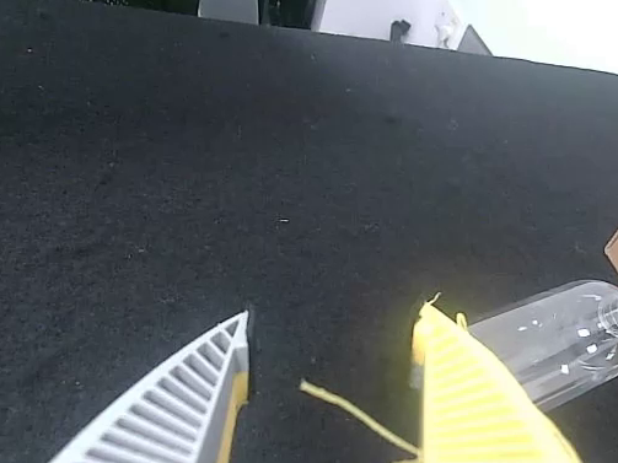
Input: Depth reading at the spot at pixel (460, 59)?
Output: about 43.6 centimetres
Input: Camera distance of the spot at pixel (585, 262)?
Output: about 29.8 centimetres
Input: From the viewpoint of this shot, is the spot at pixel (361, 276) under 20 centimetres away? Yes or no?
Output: no
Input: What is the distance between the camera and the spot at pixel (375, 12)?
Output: about 175.7 centimetres
